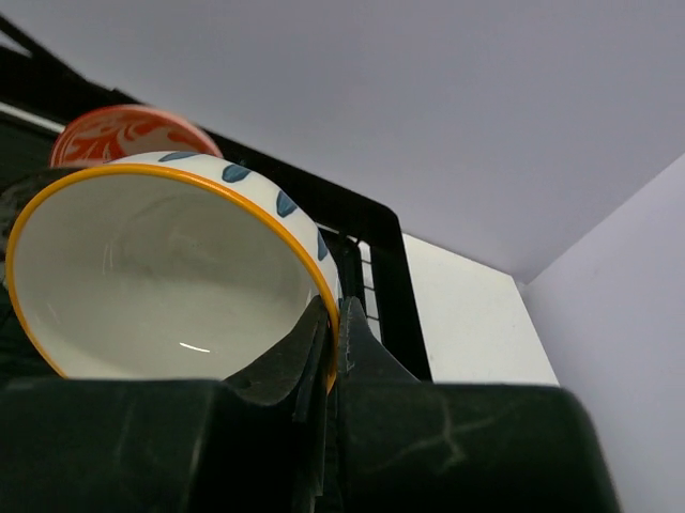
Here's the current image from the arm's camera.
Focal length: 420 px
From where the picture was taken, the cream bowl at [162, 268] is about 16.5 cm away.
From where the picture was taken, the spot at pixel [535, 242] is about 64.4 cm away.
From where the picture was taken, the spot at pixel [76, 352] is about 15.2 cm away.
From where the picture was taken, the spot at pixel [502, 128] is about 50.4 cm away.
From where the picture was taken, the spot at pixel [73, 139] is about 26.1 cm away.
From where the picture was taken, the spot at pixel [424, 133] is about 50.2 cm away.
